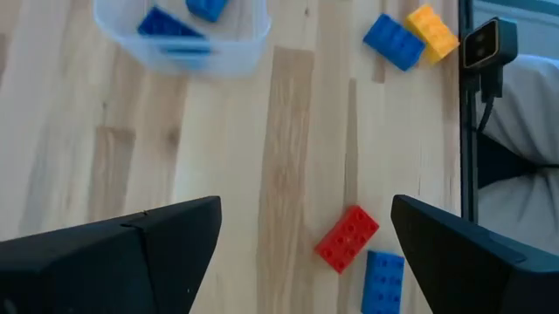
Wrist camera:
Q: Would the blue block at (x=383, y=281) be cut away before the middle if you cropped the photo bit by bit from its right side?
A: Yes
Q: Would the horizontal pixel coordinate of the centre be larger than that of the blue block at (x=383, y=281)?
A: No
